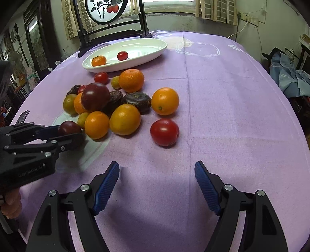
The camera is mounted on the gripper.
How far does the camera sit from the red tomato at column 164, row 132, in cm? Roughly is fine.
approximately 13 cm

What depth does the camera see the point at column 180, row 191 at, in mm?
approximately 108 mm

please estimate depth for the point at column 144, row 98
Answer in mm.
approximately 170 mm

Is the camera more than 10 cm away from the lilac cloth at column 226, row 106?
yes

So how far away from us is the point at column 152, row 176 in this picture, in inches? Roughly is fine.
approximately 5 in

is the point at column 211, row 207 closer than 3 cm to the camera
no

